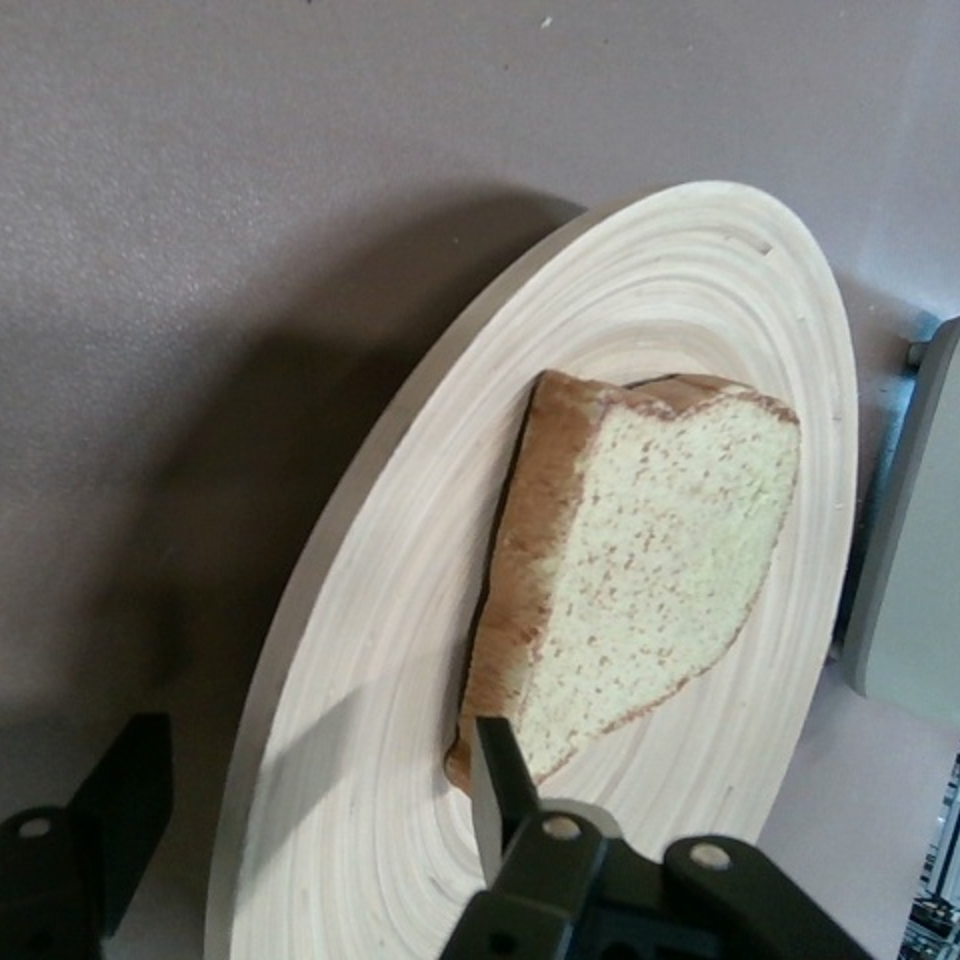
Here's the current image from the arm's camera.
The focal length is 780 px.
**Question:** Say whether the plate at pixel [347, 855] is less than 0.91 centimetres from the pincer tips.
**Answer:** no

